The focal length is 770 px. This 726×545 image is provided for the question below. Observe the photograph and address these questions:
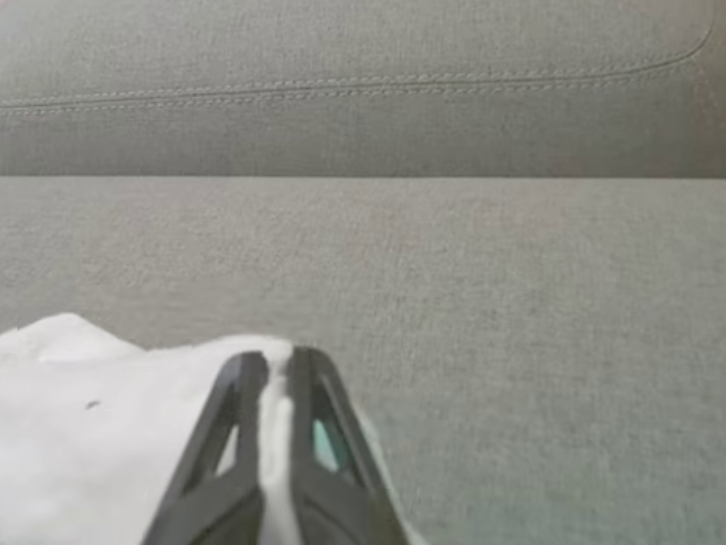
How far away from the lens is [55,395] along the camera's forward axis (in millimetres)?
131

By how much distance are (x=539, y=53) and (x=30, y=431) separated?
391mm

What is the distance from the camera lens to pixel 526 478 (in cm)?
19.2

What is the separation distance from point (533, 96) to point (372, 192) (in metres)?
0.167

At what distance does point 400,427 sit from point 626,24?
1.124 ft

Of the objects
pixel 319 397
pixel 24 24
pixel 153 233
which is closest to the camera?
pixel 319 397

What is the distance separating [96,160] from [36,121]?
0.050 metres

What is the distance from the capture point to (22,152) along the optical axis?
50.4 cm

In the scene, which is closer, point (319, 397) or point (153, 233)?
point (319, 397)

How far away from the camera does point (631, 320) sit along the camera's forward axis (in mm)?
235

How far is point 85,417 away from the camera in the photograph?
125mm

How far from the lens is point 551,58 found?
452 mm

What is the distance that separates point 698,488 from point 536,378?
4.9cm

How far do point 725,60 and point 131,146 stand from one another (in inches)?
14.00

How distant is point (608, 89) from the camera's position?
44.8 cm

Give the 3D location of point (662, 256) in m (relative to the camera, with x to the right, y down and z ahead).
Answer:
(0.096, -0.005, 0.262)

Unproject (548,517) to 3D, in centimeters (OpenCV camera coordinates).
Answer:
(4.3, 5.8, 18.4)

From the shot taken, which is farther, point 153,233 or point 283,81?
point 283,81

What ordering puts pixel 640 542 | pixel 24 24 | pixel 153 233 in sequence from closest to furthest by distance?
pixel 640 542 < pixel 153 233 < pixel 24 24

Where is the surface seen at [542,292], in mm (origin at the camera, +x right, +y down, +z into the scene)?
(55, 7, 249)

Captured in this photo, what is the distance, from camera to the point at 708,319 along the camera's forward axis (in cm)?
23.4

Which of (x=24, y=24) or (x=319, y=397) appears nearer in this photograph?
(x=319, y=397)

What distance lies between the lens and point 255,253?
0.928ft
